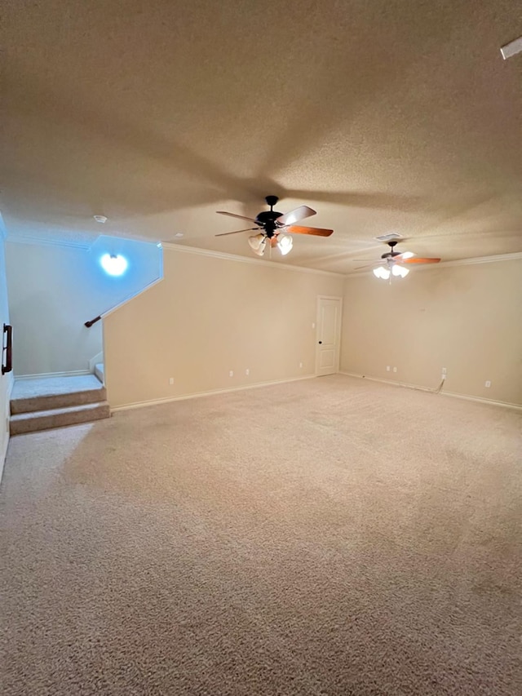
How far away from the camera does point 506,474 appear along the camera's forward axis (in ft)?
9.91

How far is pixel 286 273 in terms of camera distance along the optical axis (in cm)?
671

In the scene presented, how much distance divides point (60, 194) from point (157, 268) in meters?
2.53

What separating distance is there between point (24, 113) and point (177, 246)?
3.33 m

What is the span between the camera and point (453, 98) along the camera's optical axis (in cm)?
158

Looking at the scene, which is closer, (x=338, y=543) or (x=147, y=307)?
(x=338, y=543)

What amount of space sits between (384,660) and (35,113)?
3.44 metres

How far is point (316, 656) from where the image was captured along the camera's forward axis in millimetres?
1369

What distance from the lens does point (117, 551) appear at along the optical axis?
77.2 inches

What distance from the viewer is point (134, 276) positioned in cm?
591

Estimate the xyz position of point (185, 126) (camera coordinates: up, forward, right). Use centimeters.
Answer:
(138, 184, -47)

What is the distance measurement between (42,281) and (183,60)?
204 inches

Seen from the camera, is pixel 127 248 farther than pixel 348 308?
No

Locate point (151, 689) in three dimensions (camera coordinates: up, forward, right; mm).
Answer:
(-1421, 1227, -457)

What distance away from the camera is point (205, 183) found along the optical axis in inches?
104

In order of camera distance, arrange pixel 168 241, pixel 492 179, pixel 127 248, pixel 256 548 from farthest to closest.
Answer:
pixel 127 248 > pixel 168 241 > pixel 492 179 > pixel 256 548

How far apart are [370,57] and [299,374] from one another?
626 centimetres

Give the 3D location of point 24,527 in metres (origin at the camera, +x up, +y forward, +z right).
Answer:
(-1.32, 2.16, -1.74)

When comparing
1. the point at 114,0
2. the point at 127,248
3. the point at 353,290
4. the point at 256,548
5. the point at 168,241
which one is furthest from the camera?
the point at 353,290

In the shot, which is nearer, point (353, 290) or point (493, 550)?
point (493, 550)

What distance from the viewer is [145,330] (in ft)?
16.1

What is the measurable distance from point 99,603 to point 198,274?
15.4ft

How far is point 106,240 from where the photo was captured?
5.59 meters
